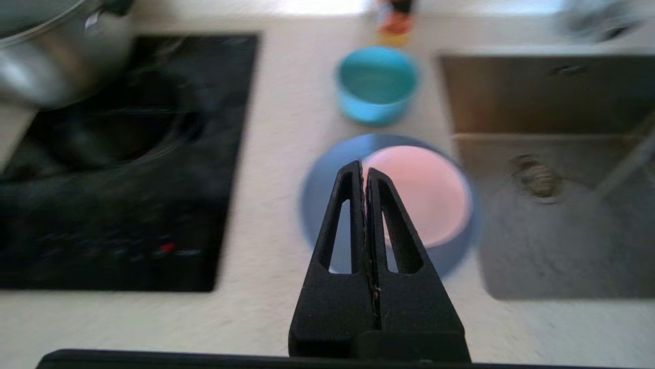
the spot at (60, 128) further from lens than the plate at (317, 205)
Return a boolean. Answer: true
